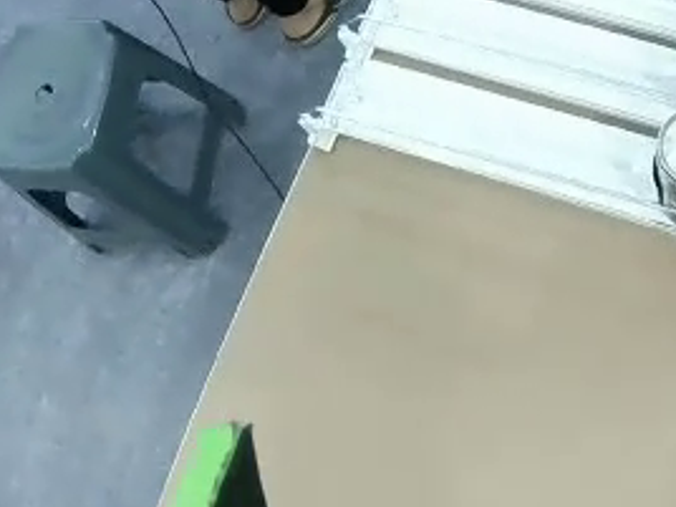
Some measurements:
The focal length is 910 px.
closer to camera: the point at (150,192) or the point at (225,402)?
the point at (225,402)
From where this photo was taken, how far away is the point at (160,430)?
1691 millimeters
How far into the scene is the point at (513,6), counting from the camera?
695 millimeters
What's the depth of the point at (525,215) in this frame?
657 millimeters
